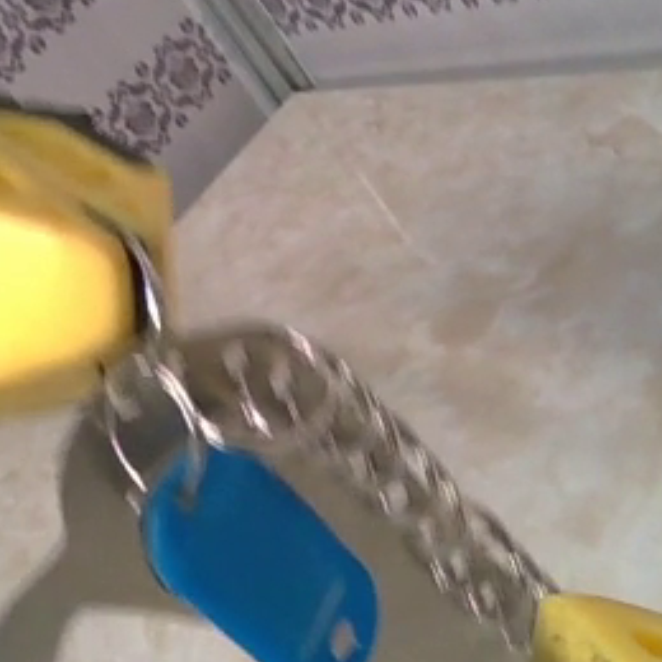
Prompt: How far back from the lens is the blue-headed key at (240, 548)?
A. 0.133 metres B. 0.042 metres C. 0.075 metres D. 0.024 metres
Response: A

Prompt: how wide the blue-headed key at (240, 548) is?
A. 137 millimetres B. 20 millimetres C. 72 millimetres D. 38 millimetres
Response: B

